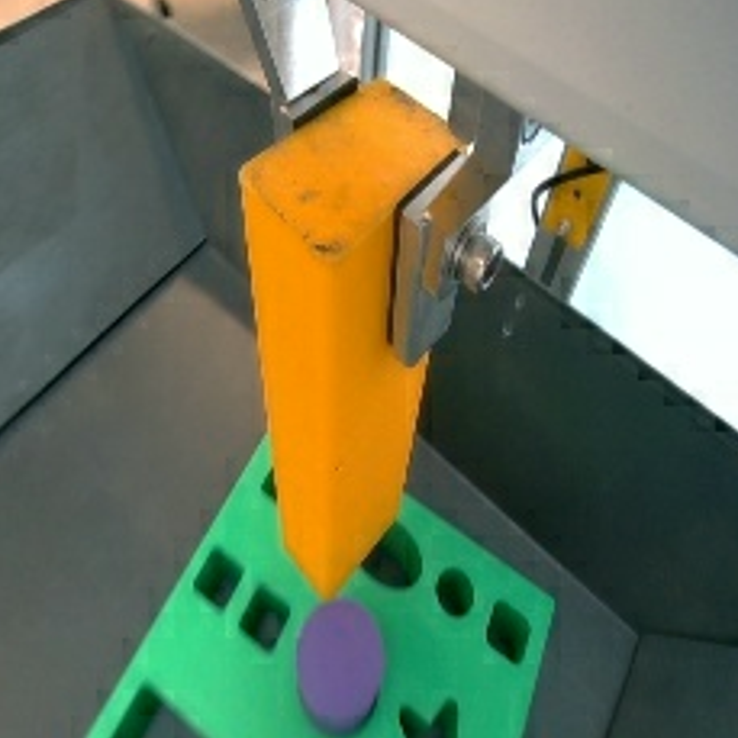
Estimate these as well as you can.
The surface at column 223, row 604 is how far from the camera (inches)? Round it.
~15 inches
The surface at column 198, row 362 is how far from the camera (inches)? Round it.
~19 inches
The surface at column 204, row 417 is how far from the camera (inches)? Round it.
~18 inches
